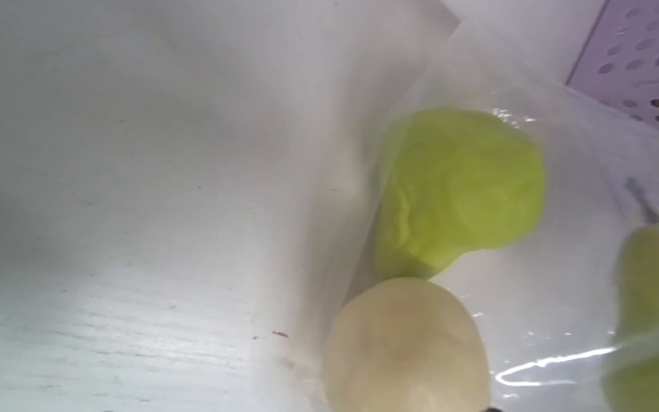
Looking at this photo, is pixel (x=38, y=9) farther from the camera than pixel (x=292, y=76)?
(A) No
(B) Yes
A
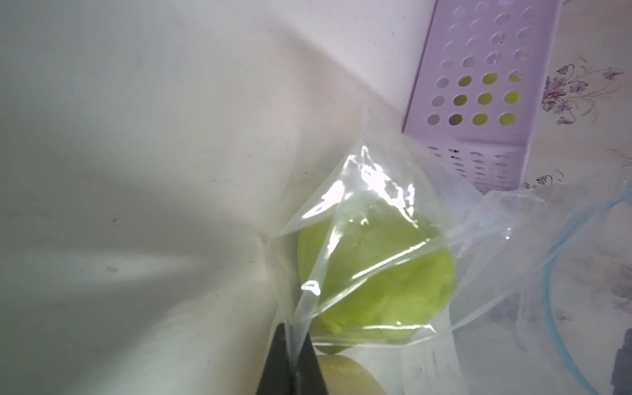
Looking at this photo, is pixel (x=103, y=383) farther from the camera than pixel (x=523, y=174)?
(A) Yes
(B) No
B
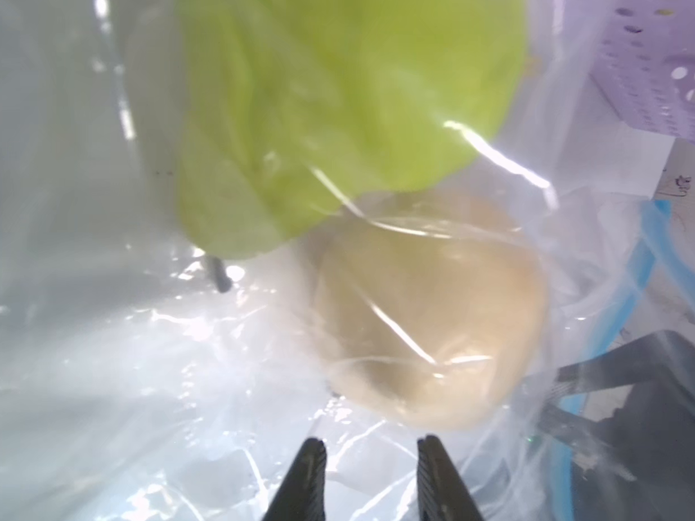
Looking at this photo, is pixel (x=469, y=511) farther from the camera than pixel (x=135, y=143)?
(A) Yes
(B) No
B
